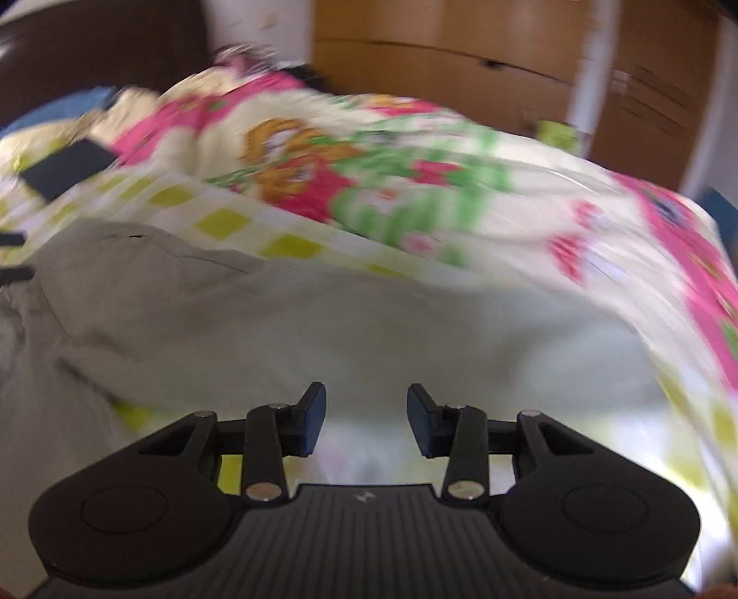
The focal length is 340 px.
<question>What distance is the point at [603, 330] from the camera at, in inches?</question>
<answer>11.2 inches.</answer>
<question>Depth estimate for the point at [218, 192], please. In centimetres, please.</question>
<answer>44.7 centimetres.</answer>
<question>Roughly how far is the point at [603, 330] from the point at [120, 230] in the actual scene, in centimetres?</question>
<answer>58.2 centimetres.</answer>
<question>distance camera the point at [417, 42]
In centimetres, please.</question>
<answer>149.2 centimetres.</answer>
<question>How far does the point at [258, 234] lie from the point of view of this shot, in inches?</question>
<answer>15.2 inches.</answer>
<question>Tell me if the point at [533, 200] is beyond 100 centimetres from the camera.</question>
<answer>No.</answer>
